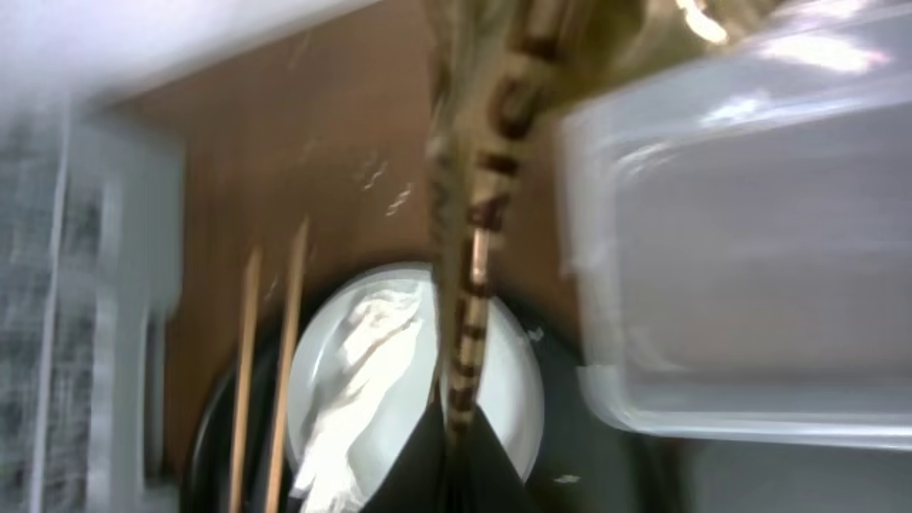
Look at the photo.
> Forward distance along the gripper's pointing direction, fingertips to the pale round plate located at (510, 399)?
About 16.3 cm.
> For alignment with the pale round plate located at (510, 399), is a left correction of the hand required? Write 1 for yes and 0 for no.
0
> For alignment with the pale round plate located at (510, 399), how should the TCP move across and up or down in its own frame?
3.7 cm right, 14.0 cm down.
